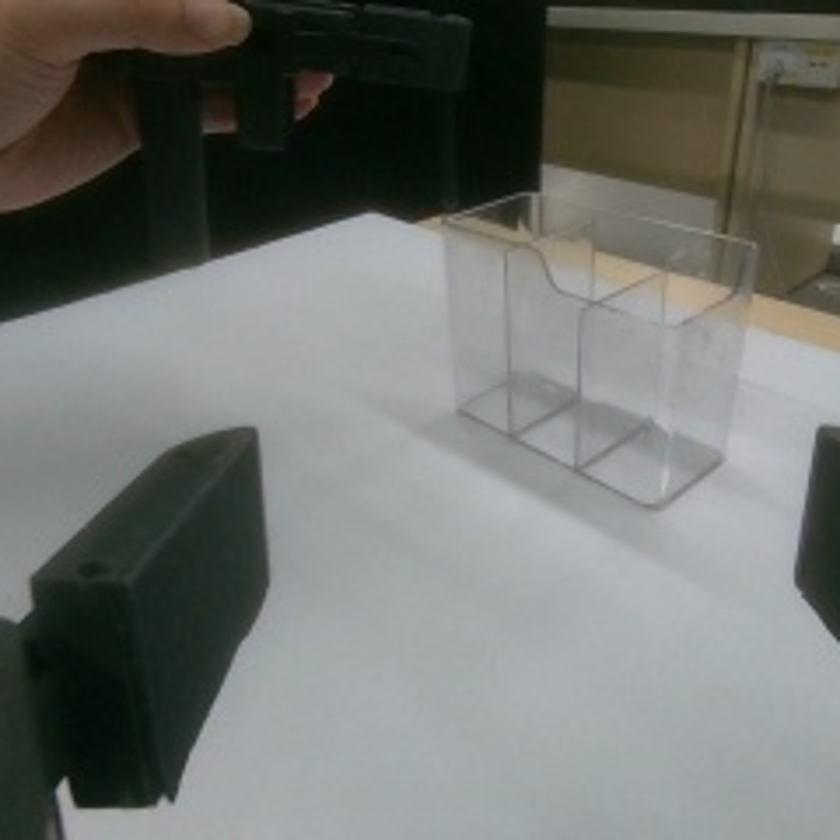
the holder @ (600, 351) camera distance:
30 centimetres
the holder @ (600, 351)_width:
13 centimetres
